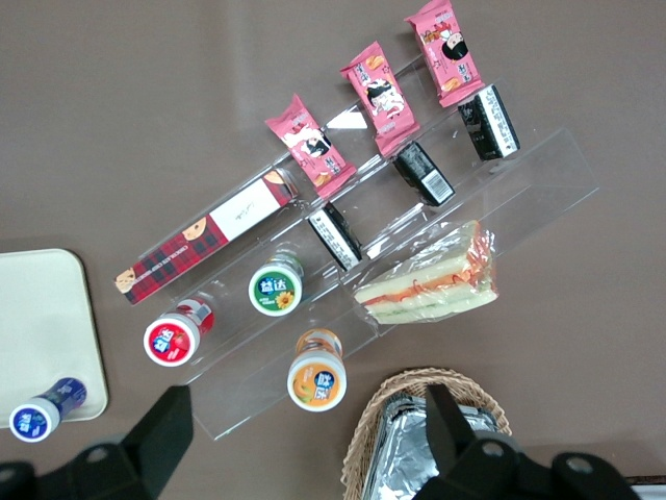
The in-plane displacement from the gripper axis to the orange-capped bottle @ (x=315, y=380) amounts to 0.011 m left and 0.093 m down.
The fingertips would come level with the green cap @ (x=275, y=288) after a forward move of 0.263 m.
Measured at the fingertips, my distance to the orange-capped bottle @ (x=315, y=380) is 0.224 m.
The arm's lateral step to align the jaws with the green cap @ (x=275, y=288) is 0.057 m left.
